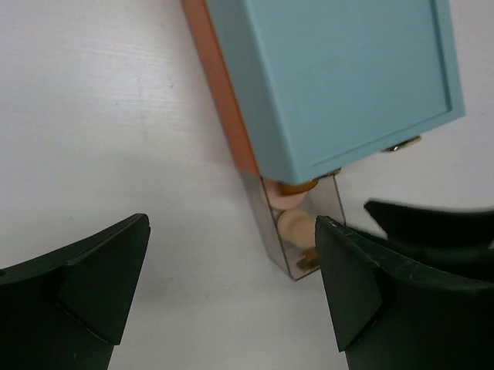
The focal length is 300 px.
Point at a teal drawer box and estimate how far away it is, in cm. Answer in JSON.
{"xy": [338, 80], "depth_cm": 21.1}
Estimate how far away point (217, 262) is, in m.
0.356
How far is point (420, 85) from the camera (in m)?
0.232
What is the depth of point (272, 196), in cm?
35.4
